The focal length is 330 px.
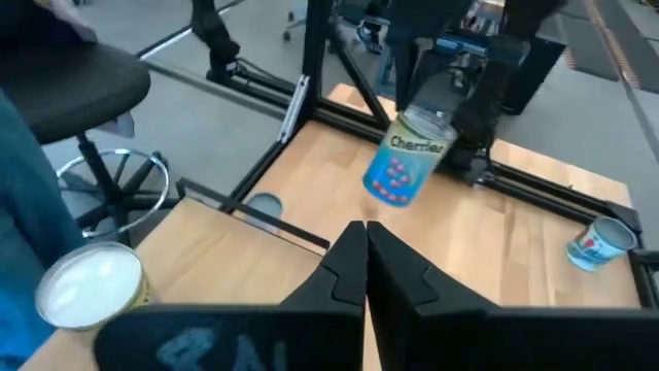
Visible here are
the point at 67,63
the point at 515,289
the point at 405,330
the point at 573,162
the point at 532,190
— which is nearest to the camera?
the point at 405,330

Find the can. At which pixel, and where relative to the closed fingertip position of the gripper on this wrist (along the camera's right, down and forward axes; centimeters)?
[410,159], offset (7.8, -4.5, 24.8)

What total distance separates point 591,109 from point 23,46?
3.519m

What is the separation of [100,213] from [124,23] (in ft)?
6.360

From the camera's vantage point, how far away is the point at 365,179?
1.334 feet

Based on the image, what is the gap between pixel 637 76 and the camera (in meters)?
3.087

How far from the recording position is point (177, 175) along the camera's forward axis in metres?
1.599

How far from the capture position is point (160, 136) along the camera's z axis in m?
1.766

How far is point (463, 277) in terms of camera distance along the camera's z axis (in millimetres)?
568

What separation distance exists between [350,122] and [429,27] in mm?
506

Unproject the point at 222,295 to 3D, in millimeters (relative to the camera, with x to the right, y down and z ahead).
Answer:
(-111, 118, 349)

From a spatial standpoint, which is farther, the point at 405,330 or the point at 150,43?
the point at 150,43

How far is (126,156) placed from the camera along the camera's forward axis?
1.452 metres

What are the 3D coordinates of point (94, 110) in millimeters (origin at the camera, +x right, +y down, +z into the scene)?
(-643, -200, 903)

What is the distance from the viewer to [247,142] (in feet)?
5.942

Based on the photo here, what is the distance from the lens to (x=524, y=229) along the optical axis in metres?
0.657

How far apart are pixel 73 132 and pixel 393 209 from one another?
0.885 meters

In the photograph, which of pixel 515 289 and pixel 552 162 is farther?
pixel 552 162
